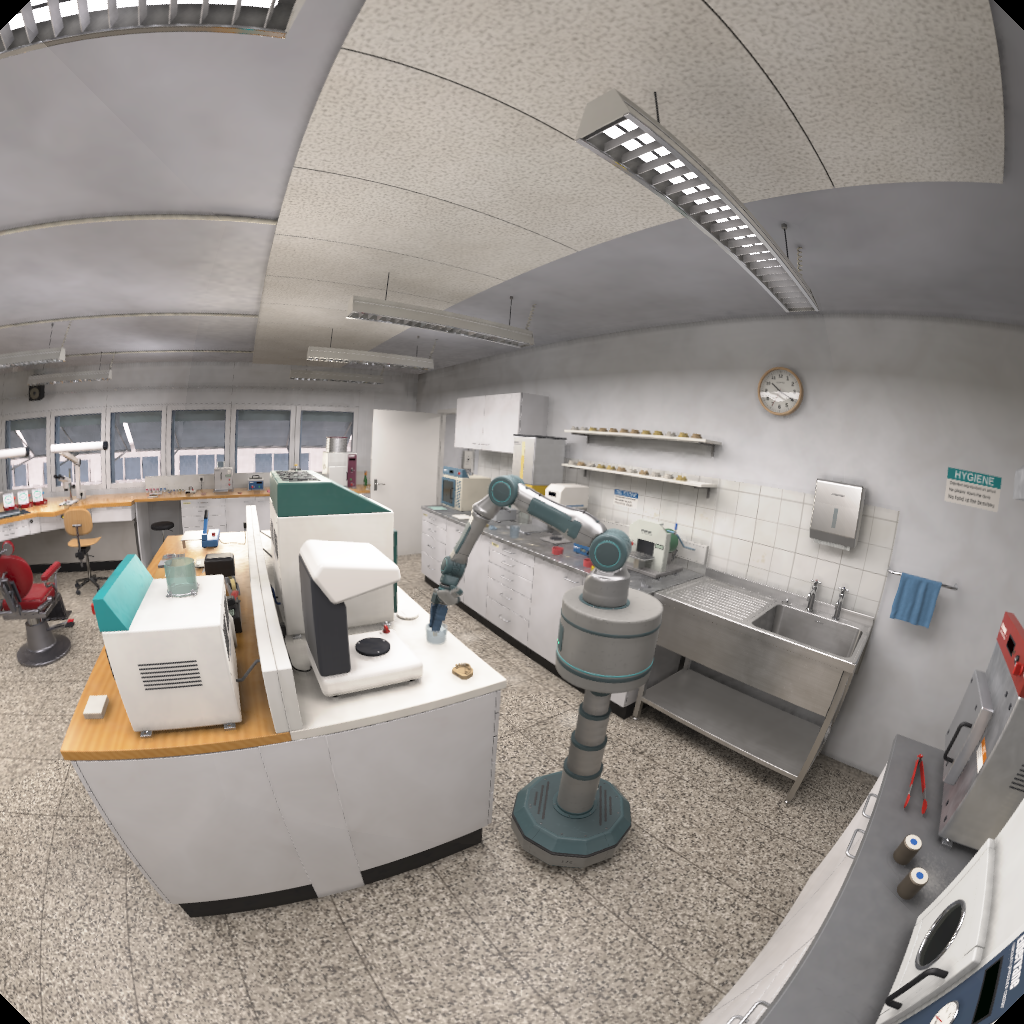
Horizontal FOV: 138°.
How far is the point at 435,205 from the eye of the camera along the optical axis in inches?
52.92

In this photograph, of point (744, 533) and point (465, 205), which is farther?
point (744, 533)

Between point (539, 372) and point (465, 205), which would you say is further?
point (539, 372)

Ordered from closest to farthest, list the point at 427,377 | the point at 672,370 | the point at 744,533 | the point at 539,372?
the point at 744,533
the point at 672,370
the point at 539,372
the point at 427,377

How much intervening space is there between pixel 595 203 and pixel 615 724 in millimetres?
2760

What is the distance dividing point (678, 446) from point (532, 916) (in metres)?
2.854

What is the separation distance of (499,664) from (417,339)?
10.256 ft

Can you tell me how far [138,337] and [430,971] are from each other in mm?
5110

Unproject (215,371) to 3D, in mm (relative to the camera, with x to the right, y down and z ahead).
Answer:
(-4028, -1909, 4560)

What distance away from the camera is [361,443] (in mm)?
6048

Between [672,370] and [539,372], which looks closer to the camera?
[672,370]

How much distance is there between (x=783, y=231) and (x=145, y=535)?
6.678 meters

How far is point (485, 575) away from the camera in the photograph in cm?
363.0

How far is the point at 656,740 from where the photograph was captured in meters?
2.222

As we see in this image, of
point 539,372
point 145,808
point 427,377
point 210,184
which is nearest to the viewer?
point 145,808

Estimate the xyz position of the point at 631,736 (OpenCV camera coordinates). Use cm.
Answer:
(73.1, 137.2, 227.3)

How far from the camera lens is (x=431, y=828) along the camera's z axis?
128.0 cm

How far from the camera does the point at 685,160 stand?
24.38 inches

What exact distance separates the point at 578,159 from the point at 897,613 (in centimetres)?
248.2

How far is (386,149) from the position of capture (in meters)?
0.950

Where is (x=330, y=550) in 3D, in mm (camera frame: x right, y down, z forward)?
(-541, 115, 1181)

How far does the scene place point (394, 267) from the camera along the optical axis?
6.548 ft

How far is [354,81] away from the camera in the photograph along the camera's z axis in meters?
0.615
